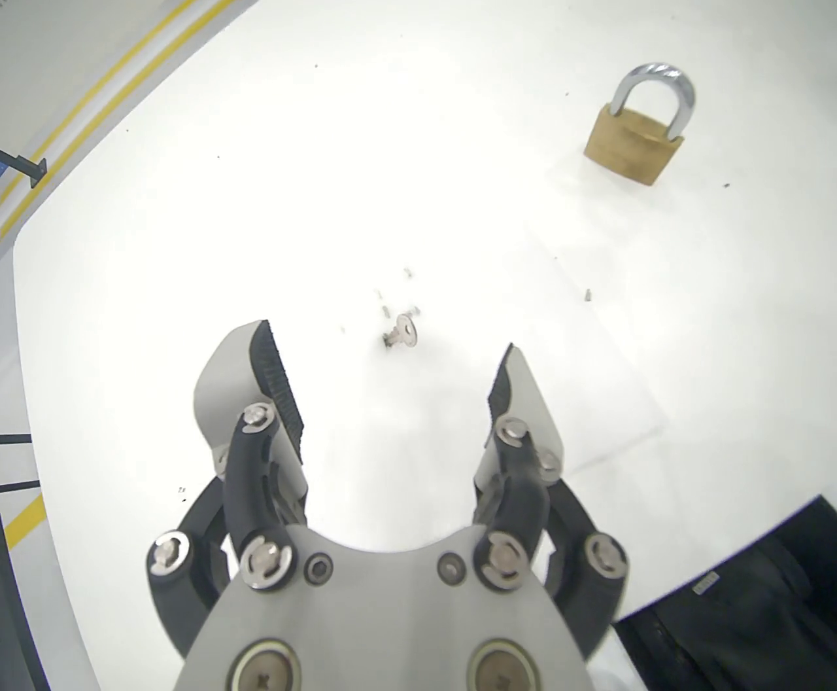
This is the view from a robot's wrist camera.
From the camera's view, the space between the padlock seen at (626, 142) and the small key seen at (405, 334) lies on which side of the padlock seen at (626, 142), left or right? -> Left
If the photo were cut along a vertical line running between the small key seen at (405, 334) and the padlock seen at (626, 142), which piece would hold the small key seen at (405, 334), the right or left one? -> Left
